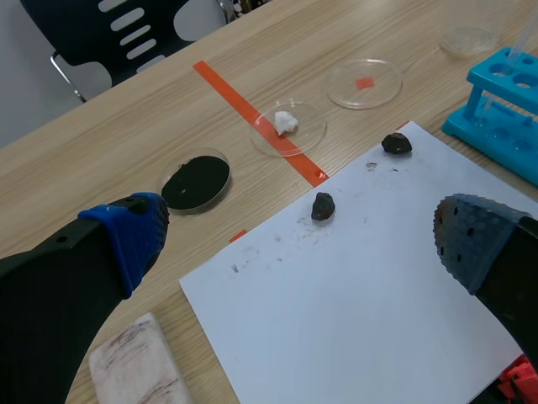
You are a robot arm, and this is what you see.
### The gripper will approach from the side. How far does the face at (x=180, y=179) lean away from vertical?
88°

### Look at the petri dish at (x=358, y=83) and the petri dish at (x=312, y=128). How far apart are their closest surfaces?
2.2 centimetres

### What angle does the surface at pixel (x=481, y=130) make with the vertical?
86°

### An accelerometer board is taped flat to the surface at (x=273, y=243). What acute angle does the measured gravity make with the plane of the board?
90°

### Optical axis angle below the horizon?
53°

